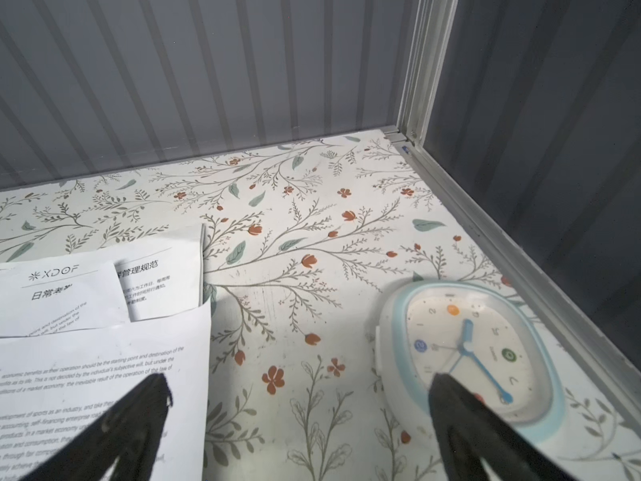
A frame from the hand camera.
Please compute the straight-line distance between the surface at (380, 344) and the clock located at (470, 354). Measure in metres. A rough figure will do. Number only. 0.05
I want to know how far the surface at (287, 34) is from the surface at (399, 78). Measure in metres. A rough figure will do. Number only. 0.19
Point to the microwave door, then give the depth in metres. No microwave door in view.
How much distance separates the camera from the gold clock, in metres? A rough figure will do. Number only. Not found.
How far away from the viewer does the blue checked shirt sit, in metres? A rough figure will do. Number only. No blue checked shirt in this image.
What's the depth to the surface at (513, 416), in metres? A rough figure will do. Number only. 0.15
